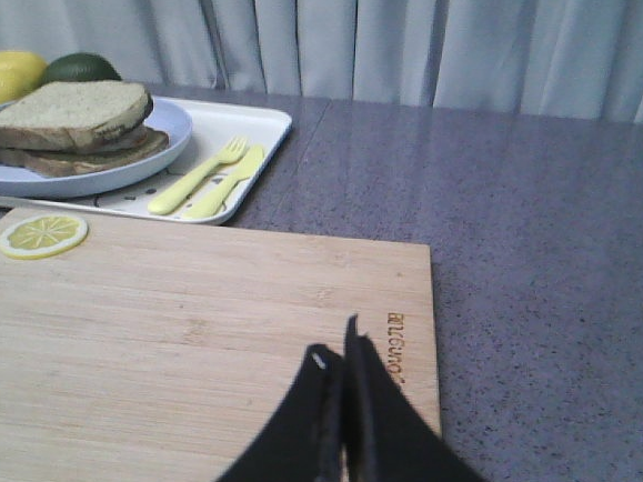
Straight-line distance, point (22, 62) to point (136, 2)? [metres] roughly 0.170m
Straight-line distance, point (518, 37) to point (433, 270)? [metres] roughly 0.407m
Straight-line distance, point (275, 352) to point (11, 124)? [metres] roughly 0.341m
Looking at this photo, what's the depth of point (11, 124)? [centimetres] roughly 48.6cm
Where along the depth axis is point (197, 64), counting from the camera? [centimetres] roughly 75.3cm
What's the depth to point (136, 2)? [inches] roughly 28.3in
